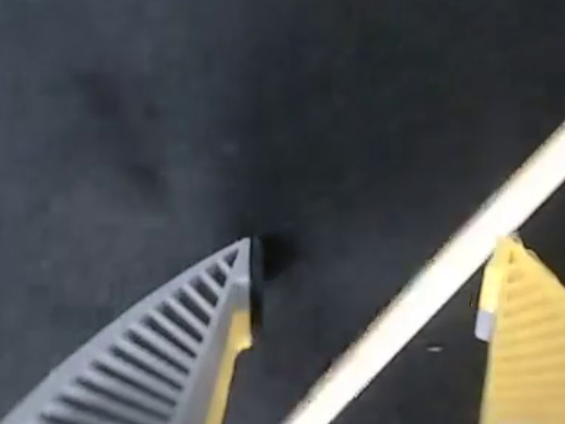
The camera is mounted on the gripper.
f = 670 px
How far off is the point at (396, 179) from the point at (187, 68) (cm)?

Approximately 4.0 centimeters.

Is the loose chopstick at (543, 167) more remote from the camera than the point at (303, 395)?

Nope.

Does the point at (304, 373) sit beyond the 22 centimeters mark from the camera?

Nope.

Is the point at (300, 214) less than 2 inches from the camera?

Nope.

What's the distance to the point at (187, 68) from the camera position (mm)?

Looks like 109 millimeters.

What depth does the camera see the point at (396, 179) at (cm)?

Roughly 11.5 centimeters from the viewpoint.

